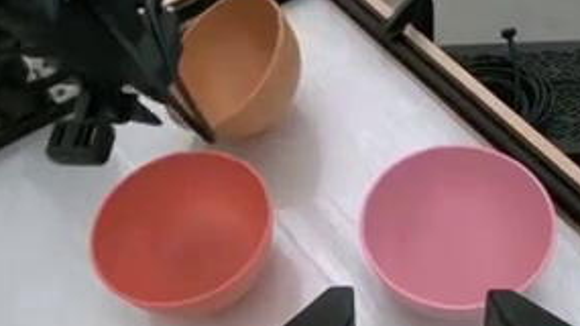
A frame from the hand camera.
The pink bowl seen at column 456, row 223: how wide? (Unit: cm) Number only.
15.1
Which one is more distant from the lens: the pink bowl seen at column 456, row 223 or the orange bowl seen at column 239, row 62?
orange bowl
The pink bowl seen at column 456, row 223 to the orange bowl seen at column 239, row 62, how far? (Unit: cm) Number only.
32.4
